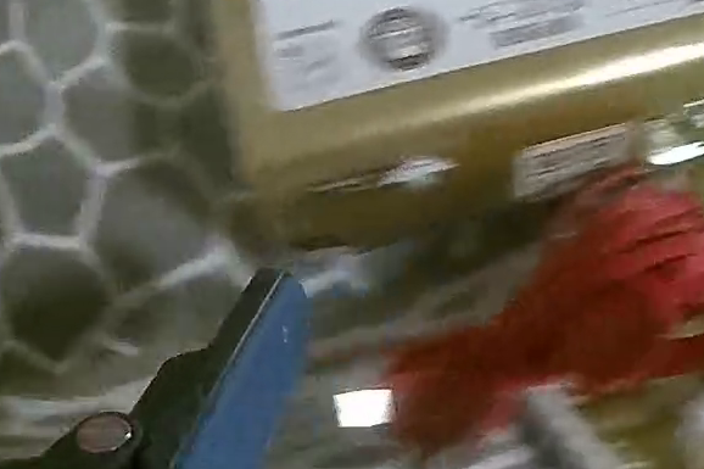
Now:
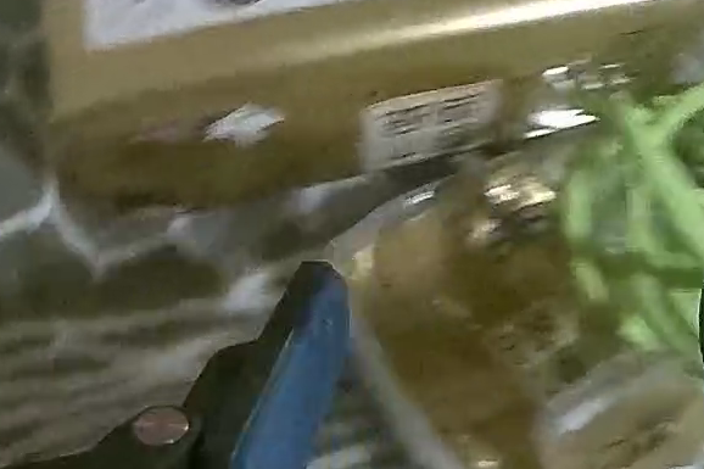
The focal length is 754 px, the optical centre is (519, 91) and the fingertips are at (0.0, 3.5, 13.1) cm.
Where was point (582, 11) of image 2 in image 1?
out of view
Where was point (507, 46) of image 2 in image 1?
[641, 92]
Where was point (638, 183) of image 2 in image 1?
out of view
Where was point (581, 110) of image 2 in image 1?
[703, 142]
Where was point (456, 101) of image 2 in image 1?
[598, 142]
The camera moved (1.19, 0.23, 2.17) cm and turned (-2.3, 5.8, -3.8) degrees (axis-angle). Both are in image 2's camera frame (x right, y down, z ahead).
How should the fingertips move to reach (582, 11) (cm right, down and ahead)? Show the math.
Match in image 1: out of view, so can't triangulate
Estimated depth ≈ 13.6 cm
Right of the camera = (x - centre x) * depth / focal length = (582 - 519) * 13.6 / 754 = 1.1 cm
Down from the camera = (y - centre y) * depth / focal length = (11 - 91) * 13.6 / 754 = -1.4 cm
Offset = (right, down, depth) - fingertips = (1.1, -1.4, 13.6) - (0.0, 3.5, 13.1) = (1.1, -4.9, 0.5) cm
Between the fingers? no
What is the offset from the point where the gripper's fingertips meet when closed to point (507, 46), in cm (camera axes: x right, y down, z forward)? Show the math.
Match in image 1: (641, 92)
Lens distortion: small
Without the rotation = (641, 92) rotated by (2.3, -5.8, 3.8) degrees = (564, 67)
Disparity in x = 564 - 507 = 57 px
Pixels from centre = 564 - 519 = 45 px
Depth = (focal length * move right - pixels from centre * move ahead) / disparity = (754 * 1.19 - 45 * 2.17) / 57 = (897.26 - 97.65) / 57 = 799.61 / 57 = 14.0 cm
Right of the camera = (x - centre x) * depth / focal length = (507 - 519) * 14.0 / 754 = -0.2 cm
Down from the camera = (y - centre y) * depth / focal length = (46 - 91) * 14.0 / 754 = -0.8 cm
Offset = (right, down, depth) - fingertips = (-0.2, -0.8, 14.0) - (0.0, 3.5, 13.1) = (-0.2, -4.3, 0.9) cm
Between the fingers? no
